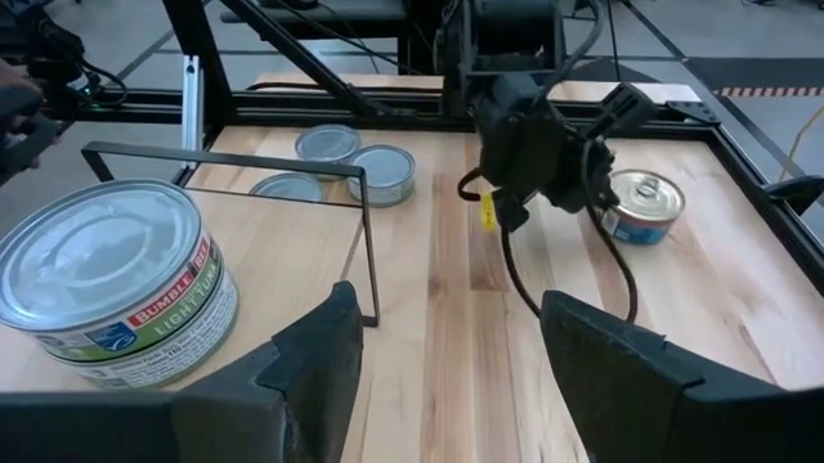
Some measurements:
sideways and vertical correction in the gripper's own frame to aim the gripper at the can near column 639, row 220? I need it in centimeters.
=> right 22.5; down 8.7
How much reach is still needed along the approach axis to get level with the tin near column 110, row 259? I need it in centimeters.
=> 7.0
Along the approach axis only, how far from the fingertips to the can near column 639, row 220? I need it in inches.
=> 12.8
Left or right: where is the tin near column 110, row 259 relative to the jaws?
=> left
